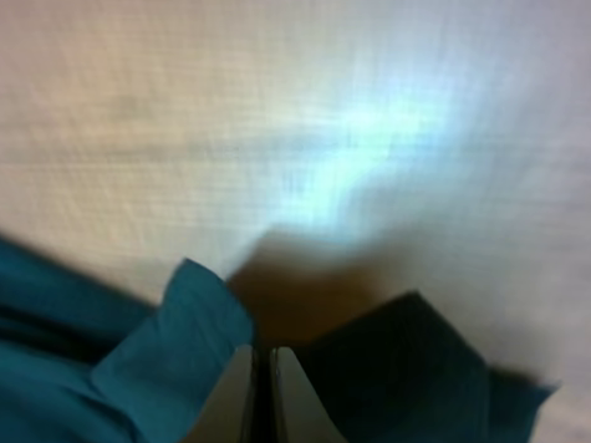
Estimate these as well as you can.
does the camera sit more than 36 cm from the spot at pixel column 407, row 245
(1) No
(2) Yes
1
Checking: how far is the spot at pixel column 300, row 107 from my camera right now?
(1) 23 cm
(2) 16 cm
1
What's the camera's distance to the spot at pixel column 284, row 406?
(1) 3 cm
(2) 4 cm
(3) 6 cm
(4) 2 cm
3
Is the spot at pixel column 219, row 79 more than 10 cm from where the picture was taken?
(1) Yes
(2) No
1
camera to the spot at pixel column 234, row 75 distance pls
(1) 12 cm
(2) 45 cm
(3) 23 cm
3
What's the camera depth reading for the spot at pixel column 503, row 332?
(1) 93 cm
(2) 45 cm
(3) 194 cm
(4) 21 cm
4
